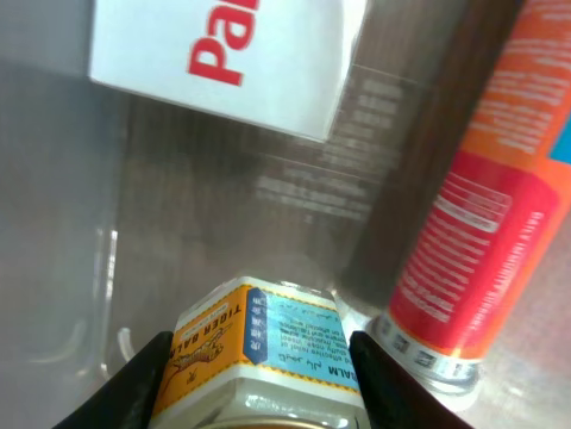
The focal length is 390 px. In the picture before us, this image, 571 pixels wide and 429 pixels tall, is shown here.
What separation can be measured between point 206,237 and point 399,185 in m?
0.061

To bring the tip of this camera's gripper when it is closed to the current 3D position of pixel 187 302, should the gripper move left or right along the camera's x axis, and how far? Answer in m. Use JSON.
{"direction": "left", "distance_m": 0.028}

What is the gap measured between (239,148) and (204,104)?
0.101 feet

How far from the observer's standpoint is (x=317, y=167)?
0.375 ft

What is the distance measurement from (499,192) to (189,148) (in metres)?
0.080

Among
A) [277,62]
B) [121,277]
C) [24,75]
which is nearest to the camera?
[277,62]

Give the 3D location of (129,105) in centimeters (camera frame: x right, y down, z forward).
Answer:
(-4.3, -3.0, 10.5)

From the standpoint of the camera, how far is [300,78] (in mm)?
79

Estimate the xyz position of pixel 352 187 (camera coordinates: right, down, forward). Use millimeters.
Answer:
(20, -8, 117)

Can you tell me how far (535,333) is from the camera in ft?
0.467

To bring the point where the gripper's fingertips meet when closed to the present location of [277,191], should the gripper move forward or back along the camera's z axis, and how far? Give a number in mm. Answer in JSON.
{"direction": "forward", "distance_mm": 21}

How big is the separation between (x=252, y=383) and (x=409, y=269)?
5.9cm

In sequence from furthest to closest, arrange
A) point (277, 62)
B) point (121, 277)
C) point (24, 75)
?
point (121, 277) > point (24, 75) > point (277, 62)

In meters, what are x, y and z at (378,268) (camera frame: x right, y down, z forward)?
(0.030, 0.018, 0.128)

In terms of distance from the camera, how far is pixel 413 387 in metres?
0.067

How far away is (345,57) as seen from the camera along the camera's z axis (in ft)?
0.256

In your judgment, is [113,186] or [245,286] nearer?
[245,286]

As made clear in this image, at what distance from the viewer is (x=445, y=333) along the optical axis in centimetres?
9.9

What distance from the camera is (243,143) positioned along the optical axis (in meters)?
0.110

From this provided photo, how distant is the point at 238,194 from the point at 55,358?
93mm

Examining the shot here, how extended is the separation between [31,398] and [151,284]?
74mm

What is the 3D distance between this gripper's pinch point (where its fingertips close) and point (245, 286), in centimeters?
2.1

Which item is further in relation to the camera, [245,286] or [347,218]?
[347,218]

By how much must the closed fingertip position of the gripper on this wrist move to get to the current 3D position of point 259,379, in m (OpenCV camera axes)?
(0.001, -0.006, -0.030)

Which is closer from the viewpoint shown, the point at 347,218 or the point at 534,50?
the point at 534,50

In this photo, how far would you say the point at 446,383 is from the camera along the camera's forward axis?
0.102 meters

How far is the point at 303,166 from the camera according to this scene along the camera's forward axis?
11.4 centimetres
